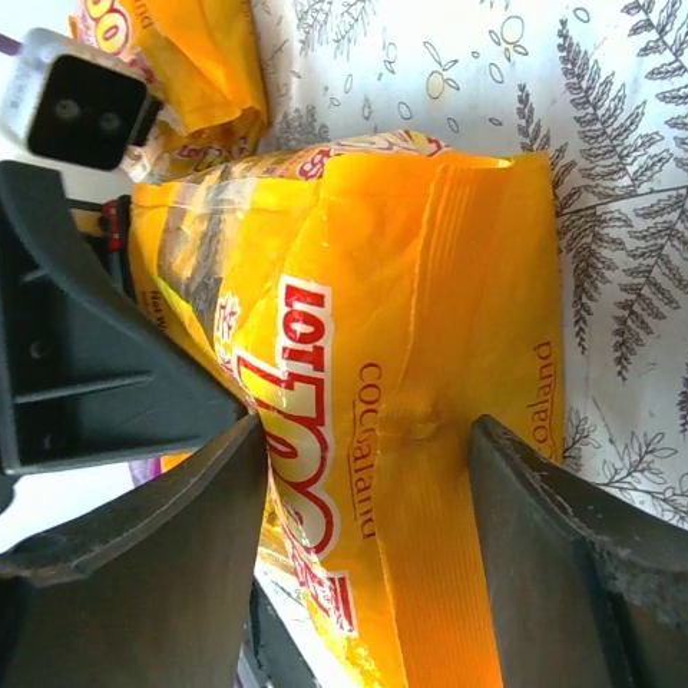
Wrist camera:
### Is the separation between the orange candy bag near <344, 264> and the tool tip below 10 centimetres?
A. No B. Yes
B. Yes

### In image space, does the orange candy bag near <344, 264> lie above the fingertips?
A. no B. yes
B. yes

